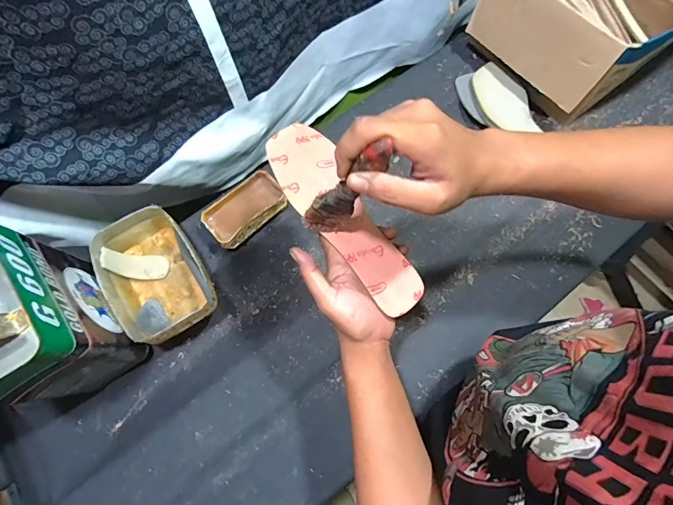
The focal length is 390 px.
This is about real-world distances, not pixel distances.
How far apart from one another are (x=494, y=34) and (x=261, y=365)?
648mm

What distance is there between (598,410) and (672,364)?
56mm

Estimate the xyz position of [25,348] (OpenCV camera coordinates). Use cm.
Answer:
(-27.9, 8.7, 35.3)

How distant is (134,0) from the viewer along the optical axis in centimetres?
49.0

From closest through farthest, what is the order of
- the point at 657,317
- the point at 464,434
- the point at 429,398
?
the point at 657,317 < the point at 464,434 < the point at 429,398

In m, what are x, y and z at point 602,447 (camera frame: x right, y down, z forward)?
(0.168, 0.123, 0.244)

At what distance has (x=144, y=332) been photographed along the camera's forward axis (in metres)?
0.56

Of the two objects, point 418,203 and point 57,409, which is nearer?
point 418,203

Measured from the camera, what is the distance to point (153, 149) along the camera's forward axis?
2.287 ft

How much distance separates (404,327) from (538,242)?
26.1 centimetres

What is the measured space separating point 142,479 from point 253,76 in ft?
2.18

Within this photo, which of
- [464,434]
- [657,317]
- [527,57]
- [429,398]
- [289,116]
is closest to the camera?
[657,317]

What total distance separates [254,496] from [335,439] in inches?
5.01

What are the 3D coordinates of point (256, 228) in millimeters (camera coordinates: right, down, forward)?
(-123, -37, 605)

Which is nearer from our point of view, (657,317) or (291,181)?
(657,317)

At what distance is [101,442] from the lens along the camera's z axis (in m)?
0.57

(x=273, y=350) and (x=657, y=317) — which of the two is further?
(x=273, y=350)

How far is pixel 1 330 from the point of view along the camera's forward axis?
1.140ft

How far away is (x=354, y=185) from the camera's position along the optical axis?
0.944ft

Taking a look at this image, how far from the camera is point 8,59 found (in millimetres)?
476

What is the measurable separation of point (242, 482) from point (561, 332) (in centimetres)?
44.4

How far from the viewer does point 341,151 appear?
279 mm

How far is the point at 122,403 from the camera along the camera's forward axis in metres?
0.59
